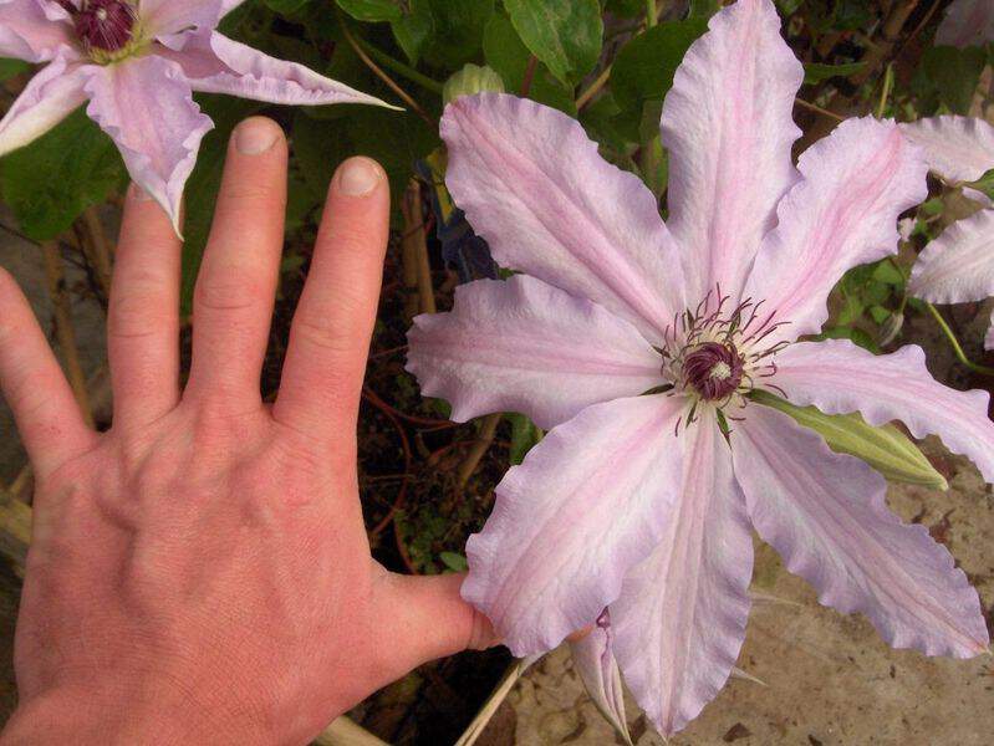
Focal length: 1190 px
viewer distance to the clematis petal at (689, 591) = 301 millimeters
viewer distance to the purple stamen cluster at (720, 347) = 308 millimeters
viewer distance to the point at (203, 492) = 325 millimeters
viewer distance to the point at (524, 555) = 288 millimeters
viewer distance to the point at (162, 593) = 313 millimeters
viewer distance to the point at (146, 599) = 313 millimeters
